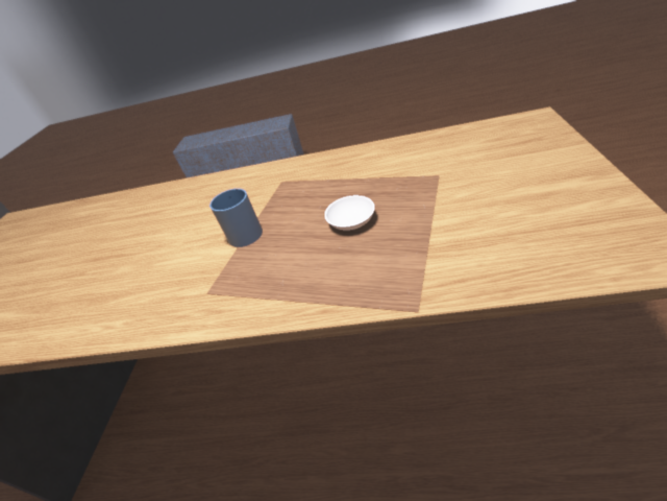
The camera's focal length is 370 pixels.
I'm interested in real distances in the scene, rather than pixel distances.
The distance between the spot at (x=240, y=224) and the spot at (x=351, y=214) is 9.0 inches.
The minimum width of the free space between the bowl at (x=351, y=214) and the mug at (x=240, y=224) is 5.7 inches.
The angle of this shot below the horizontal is 40 degrees.
